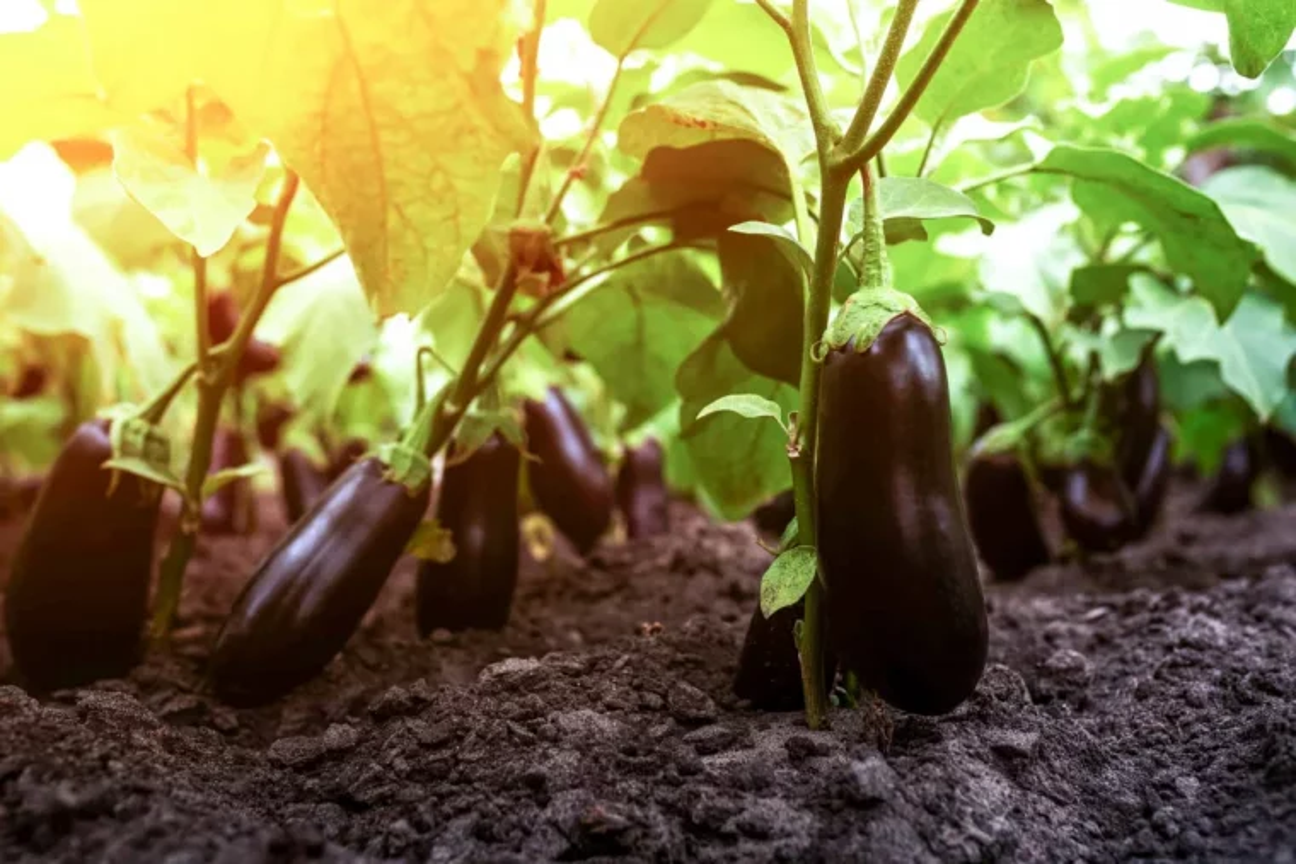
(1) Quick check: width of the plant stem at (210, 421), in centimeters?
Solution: 1.3 cm, roughly.
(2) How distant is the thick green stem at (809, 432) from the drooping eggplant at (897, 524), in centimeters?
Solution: They're about 7.8 cm apart.
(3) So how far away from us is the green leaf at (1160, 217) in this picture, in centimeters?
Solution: Approximately 95.6 cm.
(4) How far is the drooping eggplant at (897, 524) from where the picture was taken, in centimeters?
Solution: Approximately 69.9 cm.
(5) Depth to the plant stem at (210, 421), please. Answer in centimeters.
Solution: Estimated at 96.8 cm.
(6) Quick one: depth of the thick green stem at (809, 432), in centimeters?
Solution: The depth is 75.5 cm.
